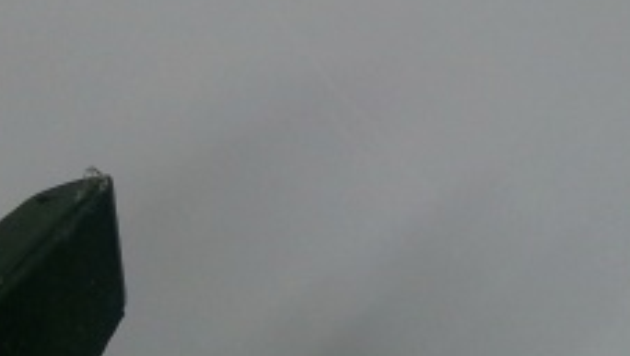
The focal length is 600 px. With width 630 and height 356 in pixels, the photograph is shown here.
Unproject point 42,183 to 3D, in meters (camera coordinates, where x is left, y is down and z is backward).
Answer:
(0.087, 0.002, -0.193)

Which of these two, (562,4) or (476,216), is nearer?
(476,216)

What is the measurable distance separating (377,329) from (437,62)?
0.340ft

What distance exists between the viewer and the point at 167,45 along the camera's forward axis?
0.750ft

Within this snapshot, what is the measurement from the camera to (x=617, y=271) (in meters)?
0.163

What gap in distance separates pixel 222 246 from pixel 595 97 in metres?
0.133

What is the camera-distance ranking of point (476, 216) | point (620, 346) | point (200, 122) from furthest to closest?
1. point (200, 122)
2. point (476, 216)
3. point (620, 346)

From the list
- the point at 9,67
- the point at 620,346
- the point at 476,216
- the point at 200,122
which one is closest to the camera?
the point at 620,346

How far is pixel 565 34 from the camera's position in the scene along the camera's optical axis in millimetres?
219

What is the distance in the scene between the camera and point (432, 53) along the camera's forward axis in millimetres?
218

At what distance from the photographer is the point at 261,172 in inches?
7.49

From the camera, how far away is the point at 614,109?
197mm

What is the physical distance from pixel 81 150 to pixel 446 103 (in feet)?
0.404

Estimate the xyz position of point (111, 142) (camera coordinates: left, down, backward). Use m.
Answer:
(0.068, -0.012, -0.202)

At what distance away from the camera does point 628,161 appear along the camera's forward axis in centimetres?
18.5

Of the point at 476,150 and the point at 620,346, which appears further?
the point at 476,150

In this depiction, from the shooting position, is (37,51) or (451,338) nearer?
(451,338)

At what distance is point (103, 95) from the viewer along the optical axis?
21.5 centimetres

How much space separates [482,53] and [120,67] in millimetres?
133

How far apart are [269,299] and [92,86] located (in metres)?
0.108

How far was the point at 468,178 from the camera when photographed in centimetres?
18.5

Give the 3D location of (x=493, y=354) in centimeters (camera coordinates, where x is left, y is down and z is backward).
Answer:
(-4.5, 4.5, -15.2)
